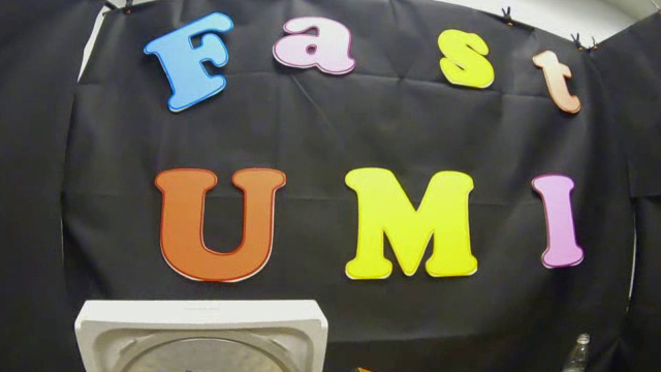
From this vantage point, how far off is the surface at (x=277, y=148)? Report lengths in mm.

It's roughly 763mm from the lens.

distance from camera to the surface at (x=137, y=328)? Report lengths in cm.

It's about 19.7cm away.

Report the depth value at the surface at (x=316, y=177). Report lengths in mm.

Roughly 756mm.

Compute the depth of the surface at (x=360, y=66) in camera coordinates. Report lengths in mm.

Around 814mm.

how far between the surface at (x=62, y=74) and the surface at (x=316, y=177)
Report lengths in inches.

About 29.9in.

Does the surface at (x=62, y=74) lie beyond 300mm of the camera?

yes

